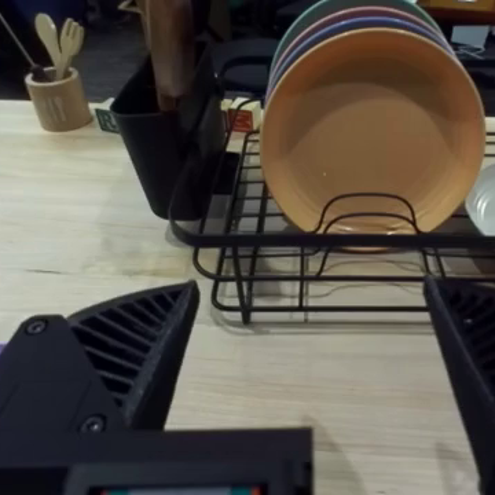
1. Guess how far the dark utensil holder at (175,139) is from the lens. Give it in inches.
approx. 14.6 inches
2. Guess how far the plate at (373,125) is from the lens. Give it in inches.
approx. 16.0 inches
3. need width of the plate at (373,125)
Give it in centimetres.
approx. 17.3 centimetres
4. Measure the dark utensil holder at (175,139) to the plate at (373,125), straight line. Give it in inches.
approx. 6.1 inches
